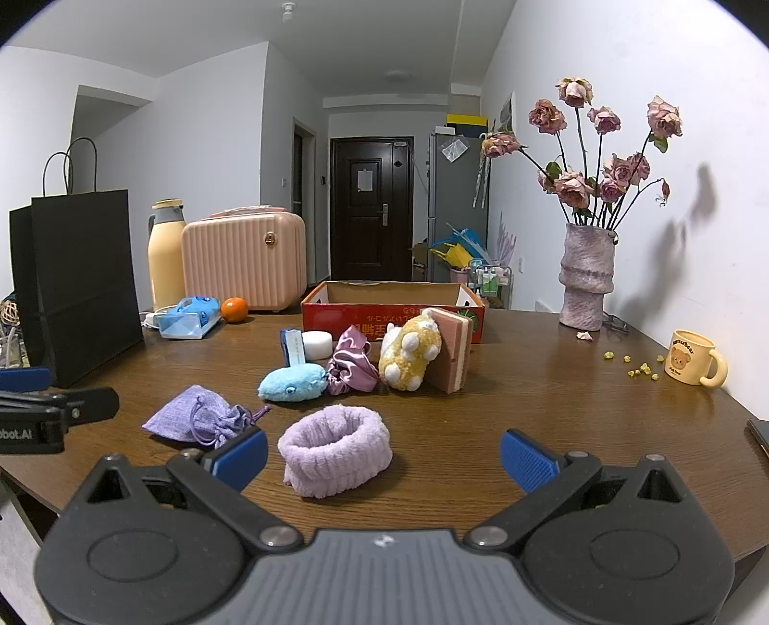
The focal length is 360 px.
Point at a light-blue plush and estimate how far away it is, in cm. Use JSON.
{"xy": [292, 382], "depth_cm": 41.8}
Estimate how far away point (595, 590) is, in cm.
3.7
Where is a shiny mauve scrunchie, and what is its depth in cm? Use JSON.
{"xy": [353, 368], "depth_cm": 45.5}
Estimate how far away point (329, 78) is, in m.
3.362
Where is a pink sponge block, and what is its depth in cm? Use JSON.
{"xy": [452, 354], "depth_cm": 45.1}
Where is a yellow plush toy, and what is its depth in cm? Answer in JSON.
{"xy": [410, 356], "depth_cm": 44.1}
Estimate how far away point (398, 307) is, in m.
0.624
